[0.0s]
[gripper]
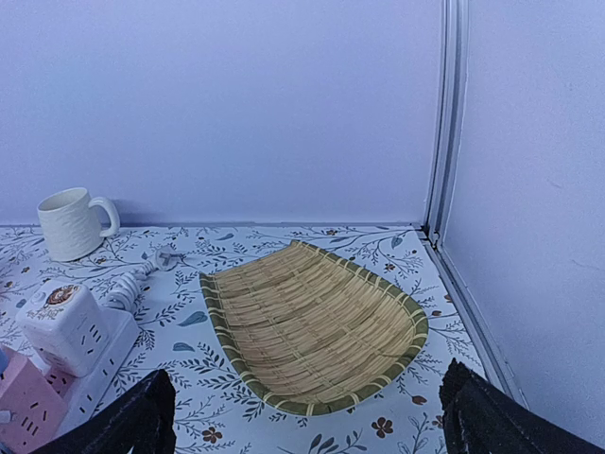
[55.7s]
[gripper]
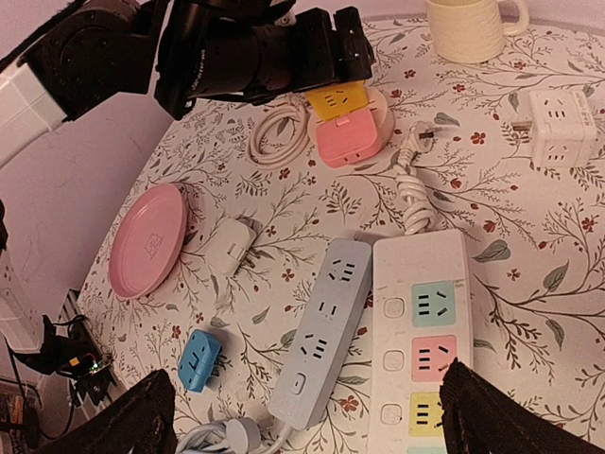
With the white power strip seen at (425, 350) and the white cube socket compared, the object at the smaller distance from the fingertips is the white power strip.
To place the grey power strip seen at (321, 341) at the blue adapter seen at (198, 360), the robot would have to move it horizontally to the left in the image.
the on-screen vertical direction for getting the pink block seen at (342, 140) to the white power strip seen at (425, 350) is down
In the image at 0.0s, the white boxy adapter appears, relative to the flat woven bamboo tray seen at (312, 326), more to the left.
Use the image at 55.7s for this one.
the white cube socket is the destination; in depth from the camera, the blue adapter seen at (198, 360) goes closer
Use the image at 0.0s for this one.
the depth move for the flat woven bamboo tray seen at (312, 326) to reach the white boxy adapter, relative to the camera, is closer
